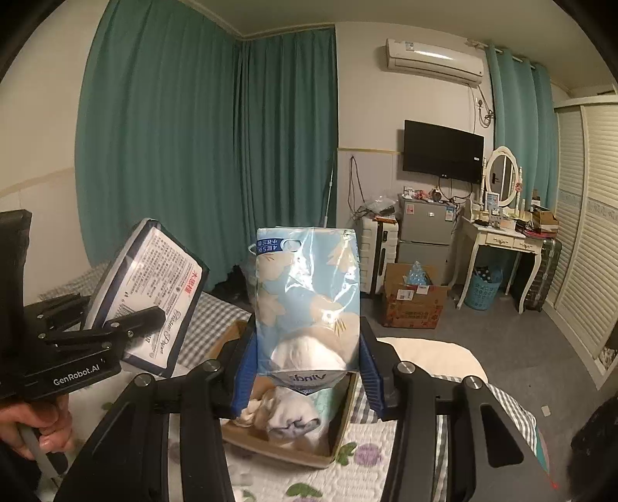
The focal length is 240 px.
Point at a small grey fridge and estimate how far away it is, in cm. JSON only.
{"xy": [425, 227], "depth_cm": 155.6}
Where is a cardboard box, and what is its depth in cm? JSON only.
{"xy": [408, 306], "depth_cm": 141.6}
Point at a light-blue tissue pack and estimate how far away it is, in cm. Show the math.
Position in the image: (308, 304)
Endpoints: (256, 310), (359, 309)
Span in the image = √((359 - 256)² + (310 - 309)²) = 103 px
Actual span ≈ 4.7 cm
Distance = focal length · actual span / span in the image = 240 · 4.7 / 103 = 11.0 cm
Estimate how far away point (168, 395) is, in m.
0.063
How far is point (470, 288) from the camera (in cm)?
161.2
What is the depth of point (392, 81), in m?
1.497
